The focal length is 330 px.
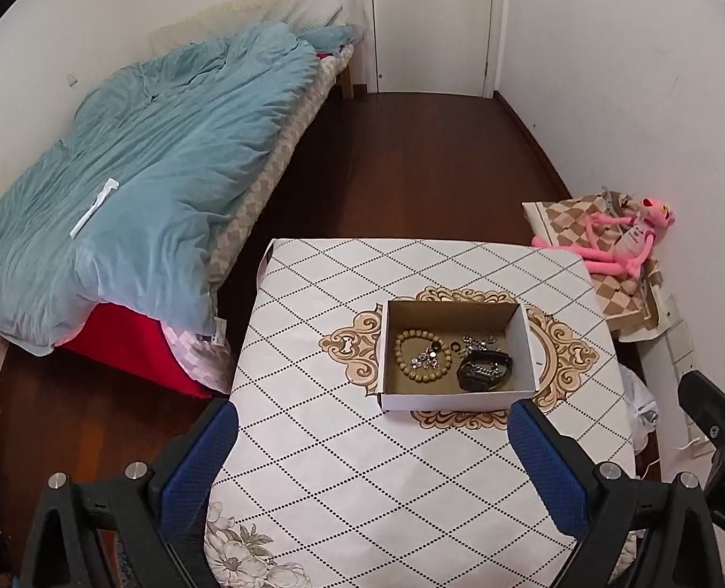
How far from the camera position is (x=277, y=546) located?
28.9 centimetres

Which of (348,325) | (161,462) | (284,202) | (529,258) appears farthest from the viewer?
(284,202)

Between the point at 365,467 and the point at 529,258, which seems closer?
the point at 365,467

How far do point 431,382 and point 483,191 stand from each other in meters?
1.18

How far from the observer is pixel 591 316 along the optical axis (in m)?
0.44

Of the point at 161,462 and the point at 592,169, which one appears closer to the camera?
the point at 161,462

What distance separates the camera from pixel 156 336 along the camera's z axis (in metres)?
0.51

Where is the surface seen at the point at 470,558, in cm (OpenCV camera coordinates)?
(12.1, 29.9, 26.6)

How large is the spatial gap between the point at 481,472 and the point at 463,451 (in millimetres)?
37

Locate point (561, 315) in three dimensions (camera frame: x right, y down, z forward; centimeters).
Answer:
(30.9, 3.2, 44.4)

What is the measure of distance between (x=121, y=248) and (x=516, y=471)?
0.63m

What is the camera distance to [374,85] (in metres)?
2.06

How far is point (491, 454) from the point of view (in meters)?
0.34

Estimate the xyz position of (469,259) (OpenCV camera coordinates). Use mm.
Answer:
(177, -58, 521)

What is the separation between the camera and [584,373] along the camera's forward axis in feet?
1.26

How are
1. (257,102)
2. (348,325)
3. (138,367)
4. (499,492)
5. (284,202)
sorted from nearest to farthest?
(499,492)
(348,325)
(138,367)
(257,102)
(284,202)

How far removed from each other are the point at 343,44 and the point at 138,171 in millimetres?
1427

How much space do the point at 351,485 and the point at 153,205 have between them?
49.5 cm

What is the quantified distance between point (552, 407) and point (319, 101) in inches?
48.64

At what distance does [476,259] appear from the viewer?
1.700 ft

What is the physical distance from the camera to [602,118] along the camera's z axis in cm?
83.3

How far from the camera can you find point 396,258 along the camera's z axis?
0.53 m

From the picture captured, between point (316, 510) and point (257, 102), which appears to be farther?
point (257, 102)
